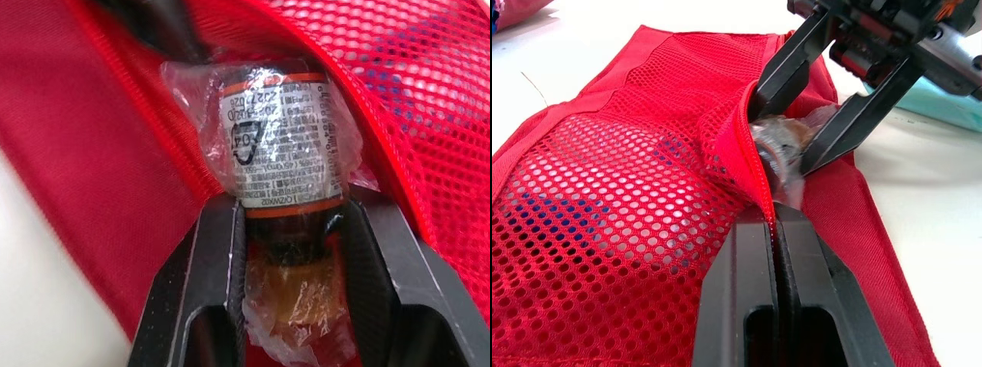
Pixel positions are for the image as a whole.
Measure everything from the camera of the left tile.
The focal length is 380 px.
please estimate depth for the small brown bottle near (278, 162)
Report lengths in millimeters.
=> It's about 79 millimeters away.
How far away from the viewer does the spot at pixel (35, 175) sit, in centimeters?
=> Estimated at 9.4 centimeters.
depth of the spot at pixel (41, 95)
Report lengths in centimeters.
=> It's roughly 9.8 centimeters from the lens.
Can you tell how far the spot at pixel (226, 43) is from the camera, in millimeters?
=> The spot at pixel (226, 43) sits about 94 millimeters away.
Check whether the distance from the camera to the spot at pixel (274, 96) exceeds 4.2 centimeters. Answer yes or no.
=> Yes
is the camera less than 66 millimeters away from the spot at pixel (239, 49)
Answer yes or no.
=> No
